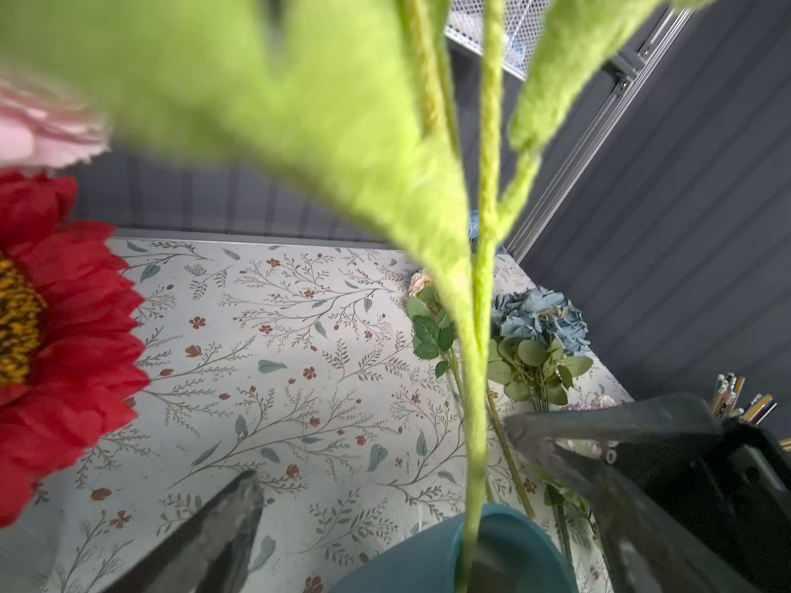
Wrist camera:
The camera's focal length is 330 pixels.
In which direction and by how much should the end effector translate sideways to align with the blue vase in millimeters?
Taken left-right from the claw, the blue vase is located 50mm to the right.
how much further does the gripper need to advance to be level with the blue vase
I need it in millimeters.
The along-axis distance from the fingertips to the blue vase works out to 36mm.
